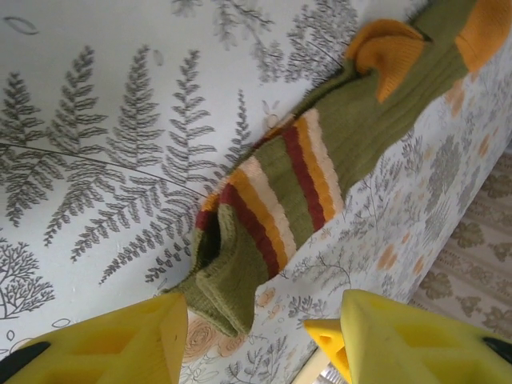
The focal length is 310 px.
Horizontal side of the fingertips where the argyle sock at (290, 186) appears: right
For it to be horizontally centred in the picture, the fern-print cloth at (126, 115) would have to travel to the right.
the depth move for the argyle sock at (290, 186) to reach the fern-print cloth at (126, 115), relative to the camera, is closer
Toward the argyle sock at (290, 186), the fern-print cloth at (126, 115) must move in the image in this vertical direction: down.
